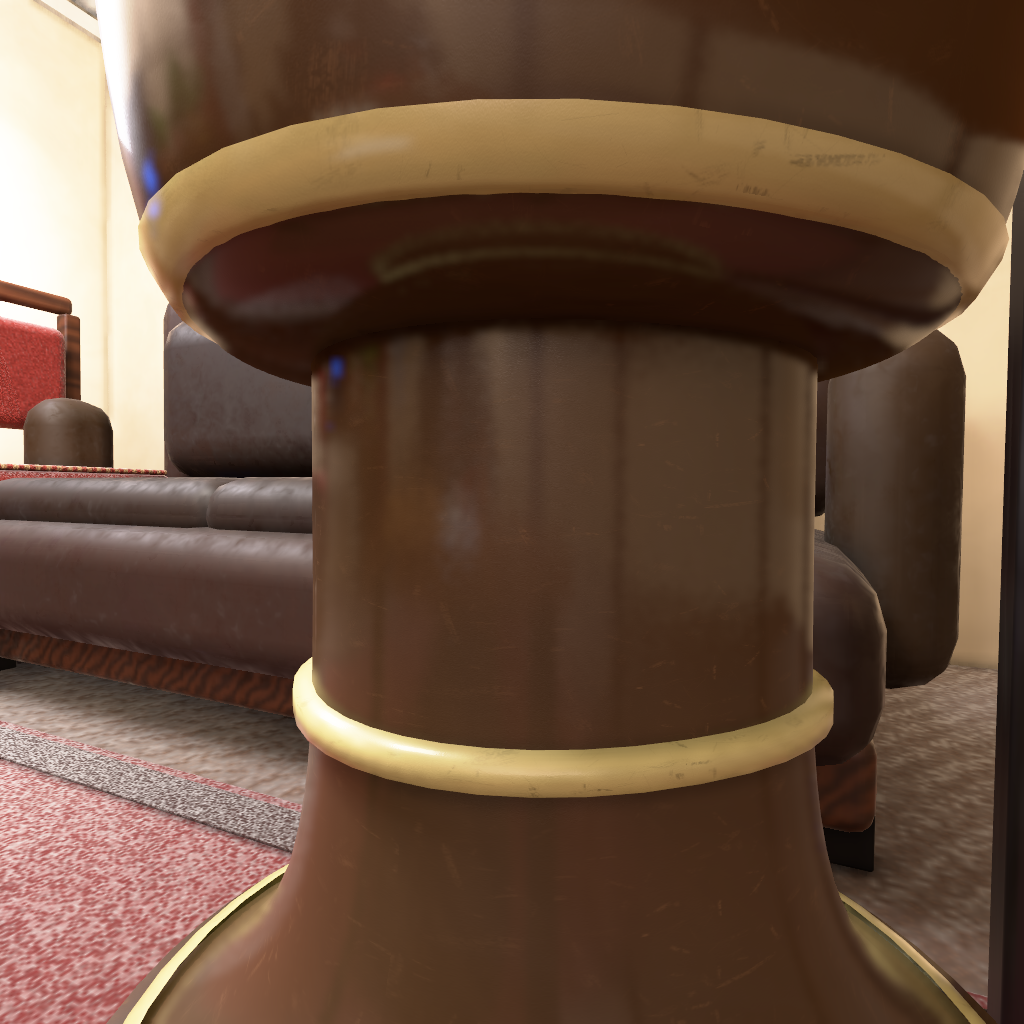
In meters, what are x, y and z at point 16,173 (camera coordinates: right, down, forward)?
(-2.301, -1.572, 2.954)

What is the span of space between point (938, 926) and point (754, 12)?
901mm

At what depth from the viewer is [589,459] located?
21.0 cm

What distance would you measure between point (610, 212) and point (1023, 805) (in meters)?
0.527

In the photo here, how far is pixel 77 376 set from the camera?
2.037 m

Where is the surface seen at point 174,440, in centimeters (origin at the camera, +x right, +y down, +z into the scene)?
(-99.9, -21.2, 188.2)

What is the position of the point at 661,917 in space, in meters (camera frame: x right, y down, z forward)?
(0.051, 0.138, 0.216)

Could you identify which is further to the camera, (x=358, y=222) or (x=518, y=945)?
(x=518, y=945)

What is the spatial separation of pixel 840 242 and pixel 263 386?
174.5 cm

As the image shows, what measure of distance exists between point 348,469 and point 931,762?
1300 mm

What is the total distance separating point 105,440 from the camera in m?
1.876

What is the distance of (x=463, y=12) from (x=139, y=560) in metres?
1.156

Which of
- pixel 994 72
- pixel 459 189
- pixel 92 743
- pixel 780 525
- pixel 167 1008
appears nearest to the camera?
pixel 459 189

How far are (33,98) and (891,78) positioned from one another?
4136 mm

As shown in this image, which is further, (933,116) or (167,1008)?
(167,1008)

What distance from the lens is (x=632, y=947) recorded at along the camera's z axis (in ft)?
0.695

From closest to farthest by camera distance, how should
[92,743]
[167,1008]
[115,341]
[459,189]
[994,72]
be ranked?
[459,189] < [994,72] < [167,1008] < [92,743] < [115,341]

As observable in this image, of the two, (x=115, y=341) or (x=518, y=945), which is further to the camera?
(x=115, y=341)

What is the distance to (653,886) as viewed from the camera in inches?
8.50

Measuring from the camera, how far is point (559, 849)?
0.211m

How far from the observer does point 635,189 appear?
0.518ft

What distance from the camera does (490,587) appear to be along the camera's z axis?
212mm

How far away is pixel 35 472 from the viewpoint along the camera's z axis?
1.522m
